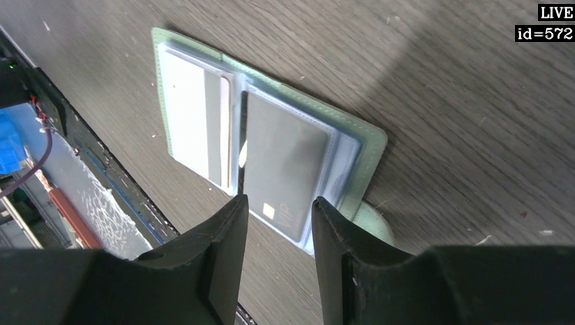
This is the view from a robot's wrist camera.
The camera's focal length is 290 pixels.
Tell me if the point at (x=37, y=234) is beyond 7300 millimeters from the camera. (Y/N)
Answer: N.
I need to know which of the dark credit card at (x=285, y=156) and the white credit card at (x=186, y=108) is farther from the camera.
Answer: white credit card
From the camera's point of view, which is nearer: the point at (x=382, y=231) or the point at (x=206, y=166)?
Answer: point at (x=382, y=231)
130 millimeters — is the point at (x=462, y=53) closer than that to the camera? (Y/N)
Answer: Y.
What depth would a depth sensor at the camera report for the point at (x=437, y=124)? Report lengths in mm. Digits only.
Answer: 110
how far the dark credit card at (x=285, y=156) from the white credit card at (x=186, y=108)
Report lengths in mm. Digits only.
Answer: 78
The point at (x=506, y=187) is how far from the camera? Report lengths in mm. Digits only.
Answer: 105
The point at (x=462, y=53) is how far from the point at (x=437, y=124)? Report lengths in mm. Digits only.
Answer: 26
